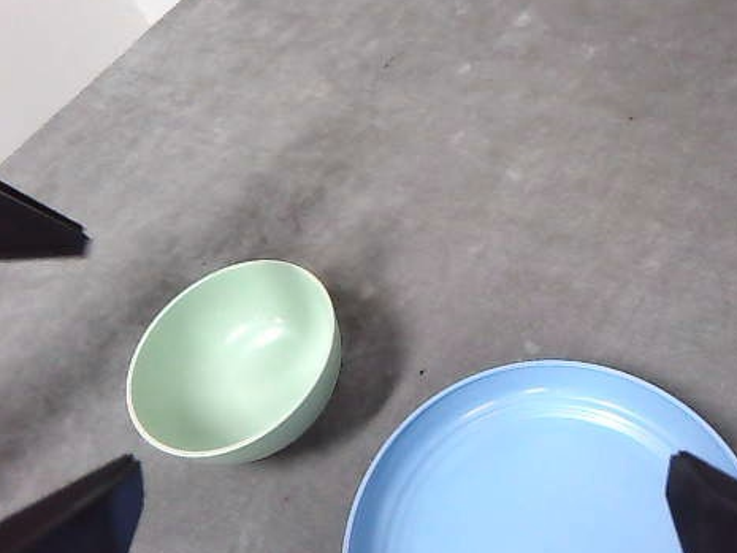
true distance the surface at (690,116) to the plate seen at (550,536) - 30.7 cm
sensor-to-bowl seen at (236,360) distance - 48.6 cm
the surface at (457,373) depth estimate - 43.0 cm
the surface at (217,61) vs the plate seen at (550,536) farther - the surface at (217,61)
sensor-to-surface at (100,171) distance - 69.9 cm
more distant: the surface at (236,0) or the surface at (690,116) - the surface at (236,0)
